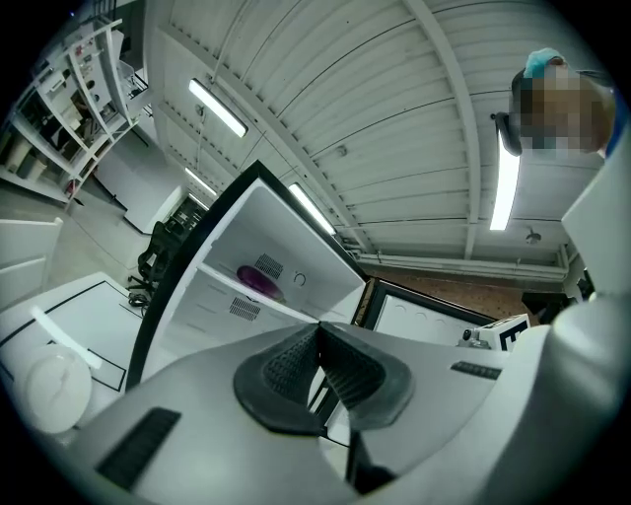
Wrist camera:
Depth reading at pixel <255, 282>? roughly 0.37 m
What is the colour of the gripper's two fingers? Black or dark grey
distance from camera to the spot at <258, 281>? roughly 0.37 m
Estimate, in the real 3D scene, the distance from pixel <317, 192> to the spot at <258, 281>. roughly 2.32 m
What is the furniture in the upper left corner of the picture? It is a white shelving unit holding assorted items.
What's the 3D distance pixel <381, 269> to pixel <219, 275>? roughly 3.23 m
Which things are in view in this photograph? The view includes gripper fingers, an open fridge-like compartment holding a purple object, ceiling lights, shelving, an office chair, a round white item and a person.
